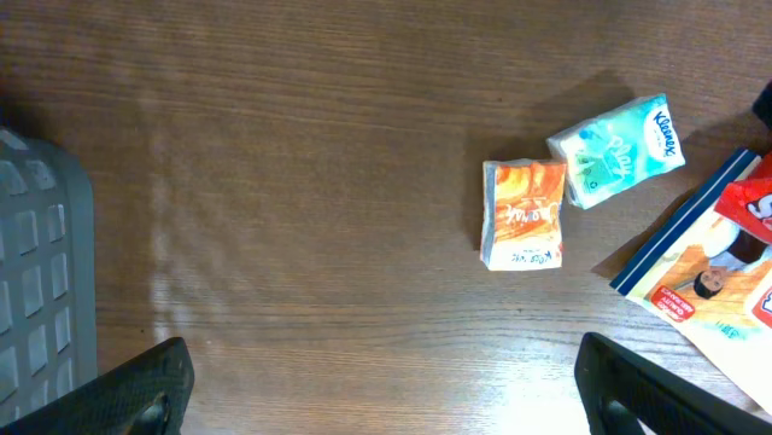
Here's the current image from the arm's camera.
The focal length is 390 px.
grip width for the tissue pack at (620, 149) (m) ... 0.072
